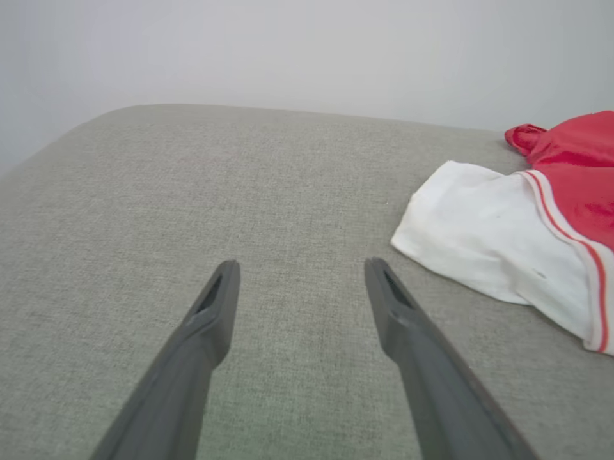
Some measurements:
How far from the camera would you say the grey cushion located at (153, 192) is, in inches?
Roughly 10.1 in.
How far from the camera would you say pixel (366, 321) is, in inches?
Roughly 6.9 in.
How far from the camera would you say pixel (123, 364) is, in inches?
Roughly 6.3 in.
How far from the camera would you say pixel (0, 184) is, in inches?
Roughly 11.2 in.
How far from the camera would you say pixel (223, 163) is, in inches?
Roughly 11.4 in.
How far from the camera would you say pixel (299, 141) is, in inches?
Roughly 12.8 in.
